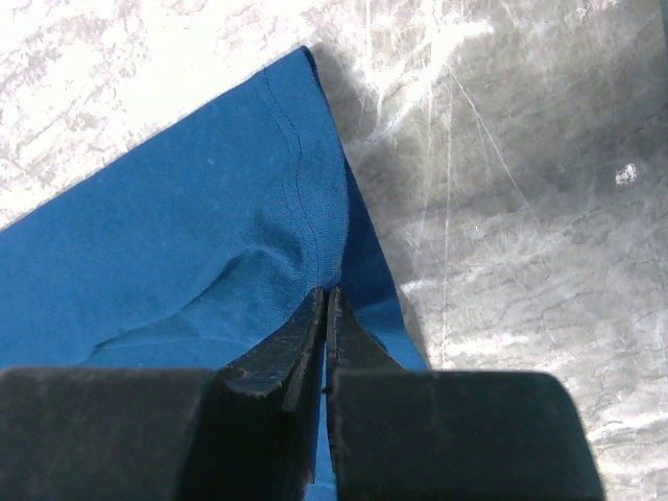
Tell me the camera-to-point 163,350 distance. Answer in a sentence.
From the lens, point 163,350 is about 9.7 in away.

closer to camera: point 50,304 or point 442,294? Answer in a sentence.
Looking at point 50,304 and point 442,294, what sits nearer the lens is point 442,294.

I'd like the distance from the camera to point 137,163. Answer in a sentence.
The depth of point 137,163 is 7.9 in.

